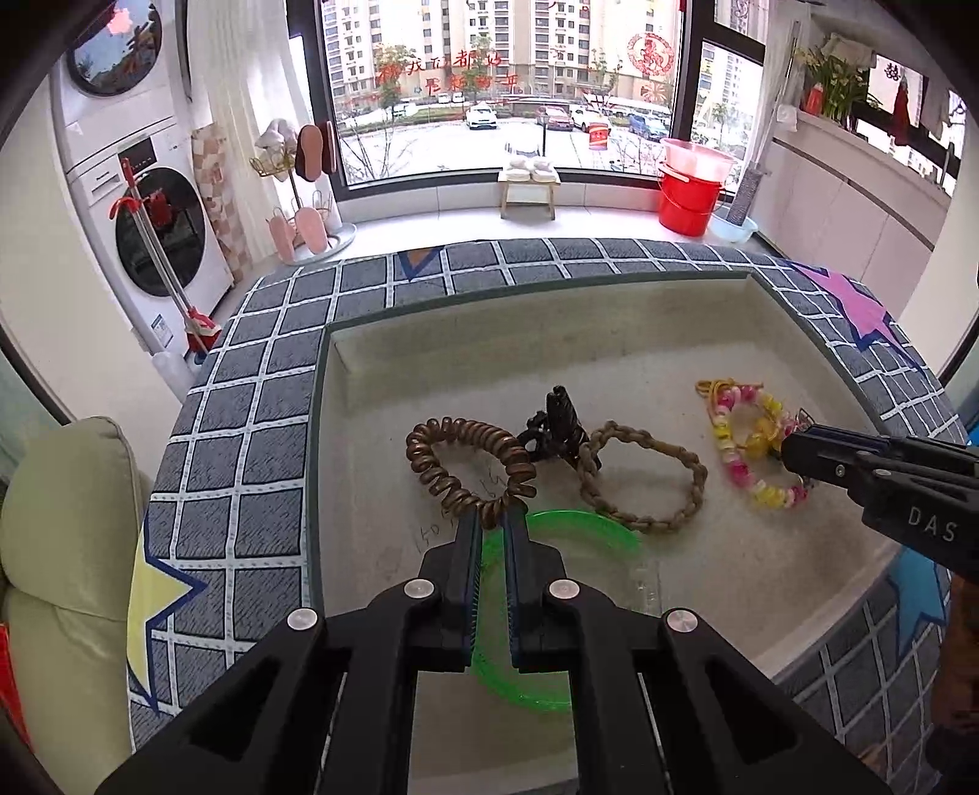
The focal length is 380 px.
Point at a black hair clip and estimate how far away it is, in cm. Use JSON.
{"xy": [555, 434], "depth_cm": 14.8}
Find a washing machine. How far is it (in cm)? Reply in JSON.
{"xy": [188, 246], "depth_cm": 97.7}
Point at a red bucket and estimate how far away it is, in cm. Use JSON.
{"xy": [688, 202], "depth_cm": 137.9}
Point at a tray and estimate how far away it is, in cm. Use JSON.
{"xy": [773, 578], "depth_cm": 12.2}
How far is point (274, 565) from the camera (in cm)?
13.7
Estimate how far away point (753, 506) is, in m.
0.144
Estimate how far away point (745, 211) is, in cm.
144.1
